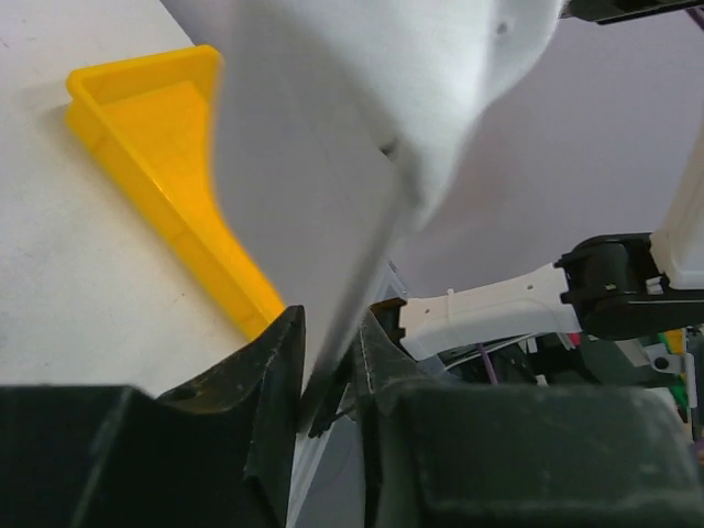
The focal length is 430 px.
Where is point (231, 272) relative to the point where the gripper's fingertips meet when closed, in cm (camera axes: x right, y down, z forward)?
(-11.9, -1.2, 32.9)

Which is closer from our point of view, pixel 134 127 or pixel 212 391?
pixel 212 391

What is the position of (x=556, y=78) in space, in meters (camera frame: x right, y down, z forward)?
(0.297, -0.265, 0.598)

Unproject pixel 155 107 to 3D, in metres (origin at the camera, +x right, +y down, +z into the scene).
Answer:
(-0.246, -0.210, 0.559)

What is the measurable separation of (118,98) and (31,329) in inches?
11.62

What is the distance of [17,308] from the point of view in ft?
1.197

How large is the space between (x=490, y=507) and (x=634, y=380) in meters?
0.650

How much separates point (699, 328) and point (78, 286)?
67.8 centimetres

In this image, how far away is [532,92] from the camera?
61.7 centimetres

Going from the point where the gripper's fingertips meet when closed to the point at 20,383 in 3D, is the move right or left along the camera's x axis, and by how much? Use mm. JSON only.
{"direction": "left", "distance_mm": 259}

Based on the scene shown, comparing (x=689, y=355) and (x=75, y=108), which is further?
(x=689, y=355)

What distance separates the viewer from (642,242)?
0.416 metres

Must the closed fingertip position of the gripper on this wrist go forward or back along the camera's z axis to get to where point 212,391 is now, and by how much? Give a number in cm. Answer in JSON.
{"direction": "back", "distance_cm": 7.3}

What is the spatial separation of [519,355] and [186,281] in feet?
2.120

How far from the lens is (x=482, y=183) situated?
714mm

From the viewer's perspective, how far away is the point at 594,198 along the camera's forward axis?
67.2cm

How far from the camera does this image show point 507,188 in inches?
27.78

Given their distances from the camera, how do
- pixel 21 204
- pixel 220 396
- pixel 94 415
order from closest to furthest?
pixel 94 415 < pixel 220 396 < pixel 21 204

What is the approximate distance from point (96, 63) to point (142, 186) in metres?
0.192

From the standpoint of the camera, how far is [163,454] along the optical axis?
0.046 m

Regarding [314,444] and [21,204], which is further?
[314,444]

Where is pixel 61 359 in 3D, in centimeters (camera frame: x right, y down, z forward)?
(-24.9, 8.0, 37.7)

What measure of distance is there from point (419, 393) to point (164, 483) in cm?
2.9

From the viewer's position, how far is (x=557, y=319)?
43.8cm

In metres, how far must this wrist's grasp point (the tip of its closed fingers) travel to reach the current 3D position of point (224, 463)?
0.089

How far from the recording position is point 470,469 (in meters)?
0.031

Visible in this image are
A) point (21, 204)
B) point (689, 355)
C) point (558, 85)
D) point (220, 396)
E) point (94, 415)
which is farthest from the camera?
point (558, 85)
